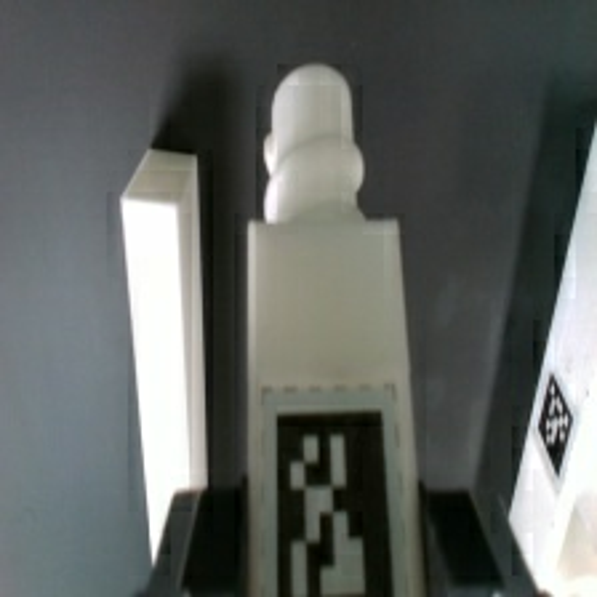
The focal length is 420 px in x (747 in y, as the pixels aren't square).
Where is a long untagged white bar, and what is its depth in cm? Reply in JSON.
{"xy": [161, 209], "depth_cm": 16.3}
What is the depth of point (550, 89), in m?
0.17
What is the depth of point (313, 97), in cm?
9.2
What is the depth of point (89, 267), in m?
0.20
